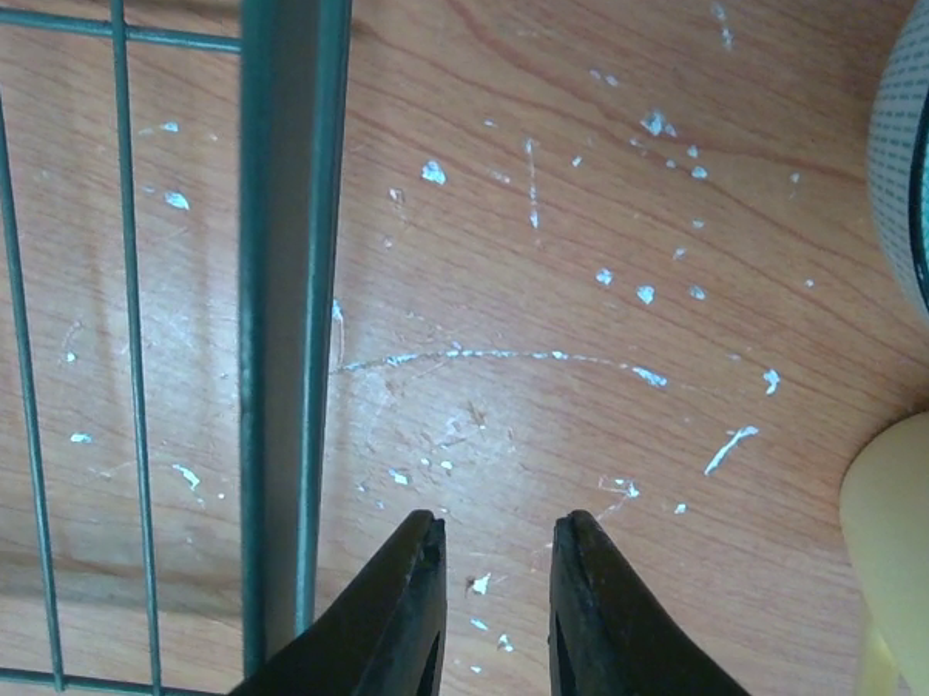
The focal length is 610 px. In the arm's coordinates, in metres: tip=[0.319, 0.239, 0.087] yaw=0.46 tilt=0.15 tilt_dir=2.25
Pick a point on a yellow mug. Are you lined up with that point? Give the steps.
Yellow mug: pixel (926, 560)
Spot straight below the gripper: (511, 349)
Error right in the picture ≈ 0.097 m
Error up in the picture ≈ -0.036 m
Picture right, in the arm's axes = (cos(yaw), sin(yaw)) = (cos(0.46), sin(0.46)) = (0.896, 0.444)
Picture up, in the arm's axes = (-sin(yaw), cos(yaw)) = (-0.444, 0.896)
Move = error right × picture right + error up × picture up = 0.097 × (0.896, 0.444) + (-0.036) × (-0.444, 0.896) = (0.103, 0.011) m
New position = tip + move = (0.319, 0.239) + (0.103, 0.011) = (0.422, 0.250) m
Length of the move = √(0.103² + 0.011²) = 0.104 m
Lined up (within 0.02 m)? 0.104 ≥ 0.02, so no
